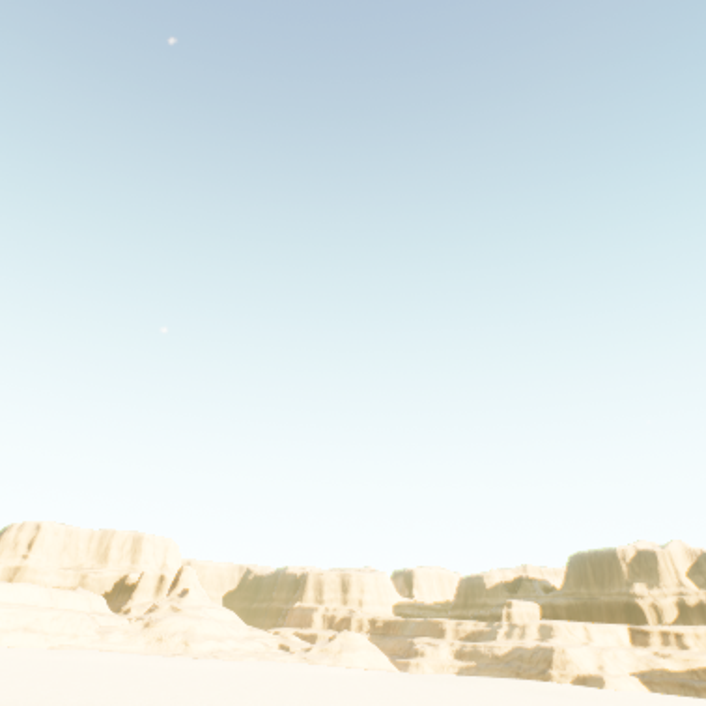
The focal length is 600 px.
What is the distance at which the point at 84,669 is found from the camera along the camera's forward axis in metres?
51.6

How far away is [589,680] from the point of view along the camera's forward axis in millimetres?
81925

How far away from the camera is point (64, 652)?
67570mm

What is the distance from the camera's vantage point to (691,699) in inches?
2978

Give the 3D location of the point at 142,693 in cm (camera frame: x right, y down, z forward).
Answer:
(-1291, 2005, 3568)

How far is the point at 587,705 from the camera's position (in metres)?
60.5

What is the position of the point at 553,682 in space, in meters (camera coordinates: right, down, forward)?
(23.42, 40.39, 82.60)

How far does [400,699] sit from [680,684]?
51.1m

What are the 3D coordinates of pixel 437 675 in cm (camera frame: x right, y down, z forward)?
(987, 4248, 8627)

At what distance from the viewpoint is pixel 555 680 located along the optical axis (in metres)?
83.7

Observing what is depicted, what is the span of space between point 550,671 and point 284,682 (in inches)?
1707

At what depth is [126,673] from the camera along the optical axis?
2020 inches

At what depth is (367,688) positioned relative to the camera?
191ft

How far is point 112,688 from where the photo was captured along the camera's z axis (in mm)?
37412

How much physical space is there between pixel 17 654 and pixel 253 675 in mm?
25333
